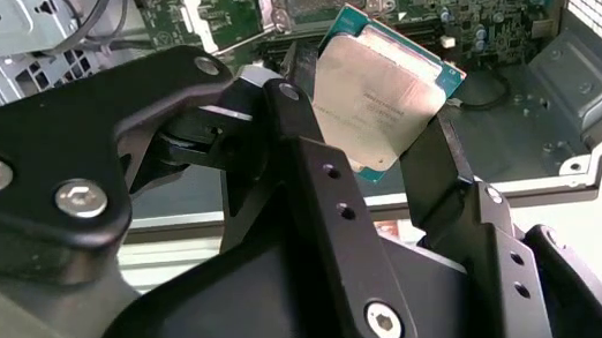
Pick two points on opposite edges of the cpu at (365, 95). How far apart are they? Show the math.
Physical span ≈ 4.1 cm
Edge pixels: (316, 65), (422, 129)
Span in pixels = sqrt((422 - 316)^2 + (129 - 65)^2) = 124 px
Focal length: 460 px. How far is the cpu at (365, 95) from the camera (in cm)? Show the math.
Distance from the camera = focal length * physical span / span in pixels = 460 * 4.1 / 124 = 15.2 cm
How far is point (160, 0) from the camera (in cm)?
34.6
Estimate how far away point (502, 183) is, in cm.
24.7
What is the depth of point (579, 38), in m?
0.289
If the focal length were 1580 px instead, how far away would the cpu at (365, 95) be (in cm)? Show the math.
Distance from the camera = focal length * physical span / span in pixels = 1580 * 4.1 / 124 = 52.2 cm
